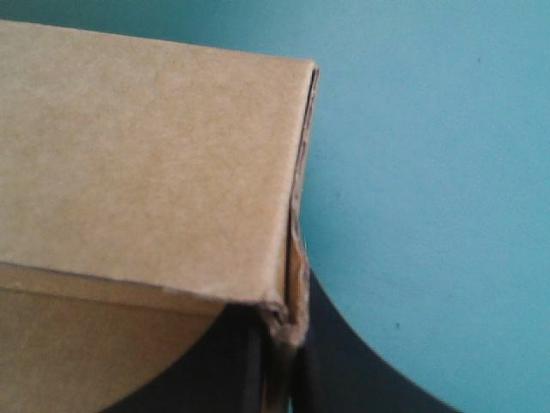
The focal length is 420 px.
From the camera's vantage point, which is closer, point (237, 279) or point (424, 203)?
point (237, 279)

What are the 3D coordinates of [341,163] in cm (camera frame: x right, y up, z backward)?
(4.3, 1.5, -26.9)

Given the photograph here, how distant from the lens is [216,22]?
0.904 ft

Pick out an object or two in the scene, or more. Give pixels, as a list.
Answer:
- box [146, 155]

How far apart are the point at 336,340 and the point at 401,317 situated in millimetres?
196

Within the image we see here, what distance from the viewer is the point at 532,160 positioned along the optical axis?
0.262 metres

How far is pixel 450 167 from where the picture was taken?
0.868ft

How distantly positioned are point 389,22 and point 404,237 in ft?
0.442

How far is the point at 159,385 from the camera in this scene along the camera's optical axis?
0.066 meters

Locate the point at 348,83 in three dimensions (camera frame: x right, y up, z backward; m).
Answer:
(0.047, 0.066, -0.270)

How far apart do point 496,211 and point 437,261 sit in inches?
1.85

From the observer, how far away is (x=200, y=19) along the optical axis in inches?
10.87

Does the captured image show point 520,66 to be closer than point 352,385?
No

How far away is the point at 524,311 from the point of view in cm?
25.5

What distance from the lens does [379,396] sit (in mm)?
63

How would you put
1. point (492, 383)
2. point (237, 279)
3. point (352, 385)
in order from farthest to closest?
point (492, 383)
point (237, 279)
point (352, 385)

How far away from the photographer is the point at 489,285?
0.843ft

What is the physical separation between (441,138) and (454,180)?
0.027 meters
